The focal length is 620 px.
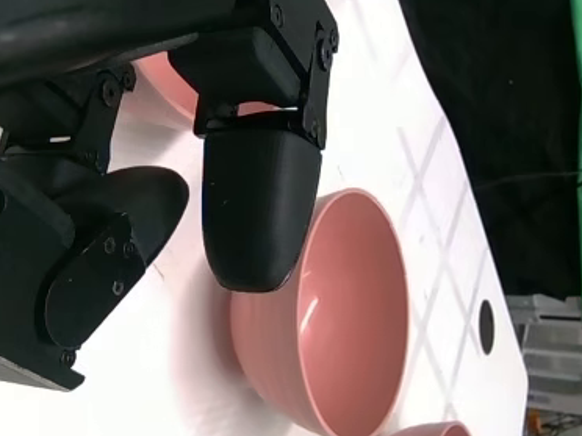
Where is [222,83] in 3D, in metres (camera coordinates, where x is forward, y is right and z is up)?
(0.126, -0.014, 0.028)

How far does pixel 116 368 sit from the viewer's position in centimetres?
24.0

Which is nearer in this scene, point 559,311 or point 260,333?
point 260,333

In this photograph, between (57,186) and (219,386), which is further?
(219,386)

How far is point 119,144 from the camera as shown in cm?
24.3

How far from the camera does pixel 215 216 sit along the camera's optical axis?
0.136m

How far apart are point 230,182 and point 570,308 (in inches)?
44.01

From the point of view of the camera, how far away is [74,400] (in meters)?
0.222

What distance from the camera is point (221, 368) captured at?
0.297 meters

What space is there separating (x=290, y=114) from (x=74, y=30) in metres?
0.068

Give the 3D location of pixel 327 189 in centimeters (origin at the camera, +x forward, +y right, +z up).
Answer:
(39.9, 2.3, 1.8)

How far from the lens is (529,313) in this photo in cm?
115.6

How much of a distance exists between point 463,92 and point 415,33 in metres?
0.116

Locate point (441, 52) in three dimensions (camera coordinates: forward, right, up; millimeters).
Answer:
(879, 212, 236)

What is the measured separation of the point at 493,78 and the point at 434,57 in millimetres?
88

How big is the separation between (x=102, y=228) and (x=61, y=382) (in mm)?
26

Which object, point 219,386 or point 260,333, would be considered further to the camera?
point 219,386

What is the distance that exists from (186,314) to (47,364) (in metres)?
0.181

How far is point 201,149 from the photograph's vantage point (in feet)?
0.957

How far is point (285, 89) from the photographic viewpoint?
12.6 centimetres

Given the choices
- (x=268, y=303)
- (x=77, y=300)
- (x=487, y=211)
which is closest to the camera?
(x=77, y=300)

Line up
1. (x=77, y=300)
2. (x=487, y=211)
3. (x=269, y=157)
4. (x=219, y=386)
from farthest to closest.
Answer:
(x=487, y=211) > (x=219, y=386) > (x=269, y=157) > (x=77, y=300)

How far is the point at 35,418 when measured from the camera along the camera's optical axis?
0.207 meters
